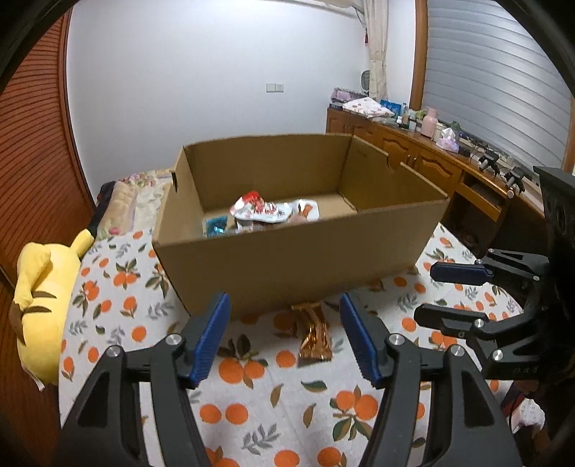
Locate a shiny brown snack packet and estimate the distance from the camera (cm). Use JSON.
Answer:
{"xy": [314, 338], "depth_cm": 19.3}

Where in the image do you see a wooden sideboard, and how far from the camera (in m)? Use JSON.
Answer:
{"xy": [431, 162], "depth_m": 1.127}

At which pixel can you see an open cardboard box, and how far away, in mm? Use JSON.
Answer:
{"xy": [288, 266], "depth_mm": 181}

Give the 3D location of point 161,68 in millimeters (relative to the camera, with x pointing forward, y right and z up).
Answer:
(1171, -1007, 1378)

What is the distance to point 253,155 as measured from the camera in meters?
0.342

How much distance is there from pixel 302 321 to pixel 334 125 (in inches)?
86.35

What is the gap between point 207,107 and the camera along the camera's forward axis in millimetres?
1588

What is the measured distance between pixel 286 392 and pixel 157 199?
1.013 meters

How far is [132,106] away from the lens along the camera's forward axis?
4.150 ft

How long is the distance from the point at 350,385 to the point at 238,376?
105mm

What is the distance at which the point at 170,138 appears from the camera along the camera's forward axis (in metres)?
1.610

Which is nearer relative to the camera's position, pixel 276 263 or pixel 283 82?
pixel 276 263

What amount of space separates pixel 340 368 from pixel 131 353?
0.603 feet

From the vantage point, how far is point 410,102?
143.8 cm

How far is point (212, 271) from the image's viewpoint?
0.158 meters

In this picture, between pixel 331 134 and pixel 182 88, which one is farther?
pixel 182 88

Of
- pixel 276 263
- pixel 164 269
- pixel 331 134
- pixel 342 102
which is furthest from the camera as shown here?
pixel 342 102

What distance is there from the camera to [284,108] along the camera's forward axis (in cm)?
185.7

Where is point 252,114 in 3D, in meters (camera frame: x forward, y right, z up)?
(1.792, -0.304, 1.141)

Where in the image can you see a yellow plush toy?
(40,287)

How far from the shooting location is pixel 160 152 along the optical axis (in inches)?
65.02
